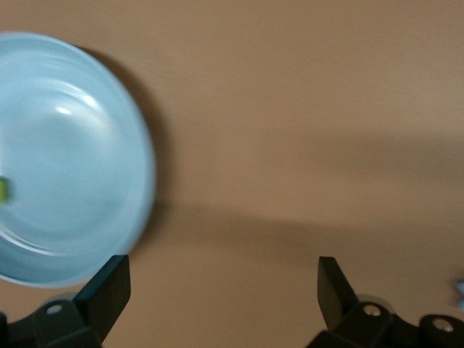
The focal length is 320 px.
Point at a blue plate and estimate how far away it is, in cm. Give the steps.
Position in the image: (65, 160)
Endpoints: (66, 43), (66, 284)
Apparent size = 284 − 43 = 241 px
Real size ≈ 18.8 cm
Depth = focal length × real size / apparent size = 320 × 18.8 / 241 = 25.0 cm
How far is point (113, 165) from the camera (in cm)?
26.0
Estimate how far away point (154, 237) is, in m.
0.267
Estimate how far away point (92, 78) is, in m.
0.248
